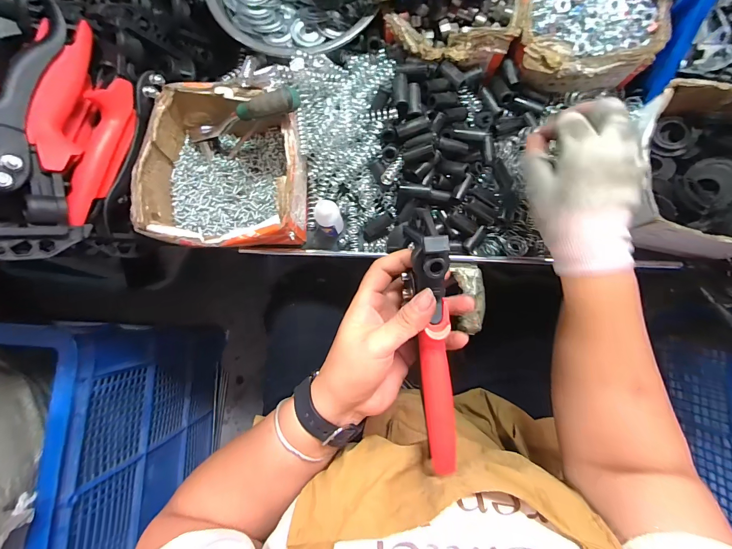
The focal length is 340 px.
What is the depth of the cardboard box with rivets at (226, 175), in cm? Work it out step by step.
Opposite edges: (130, 179), (307, 179)
Actual span ≈ 18.3 cm
Span in the image = 307 - 130 = 177 px
Distance = focal length * actual span / span in the image = 340 * 18.3 / 177 = 35.2 cm
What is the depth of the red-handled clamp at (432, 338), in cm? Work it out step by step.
Opposite edges: (424, 208), (434, 473)
Actual span ≈ 20.8 cm
Span in the image = sqrt((434 - 424)^2 + (473 - 208)^2) = 265 px
Distance = focal length * actual span / span in the image = 340 * 20.8 / 265 = 26.7 cm
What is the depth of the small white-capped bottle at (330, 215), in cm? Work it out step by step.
Opposite edges: (330, 200), (330, 236)
Actual span ≈ 3.9 cm
Span in the image = 236 - 200 = 36 px
Distance = focal length * actual span / span in the image = 340 * 3.9 / 36 = 36.8 cm
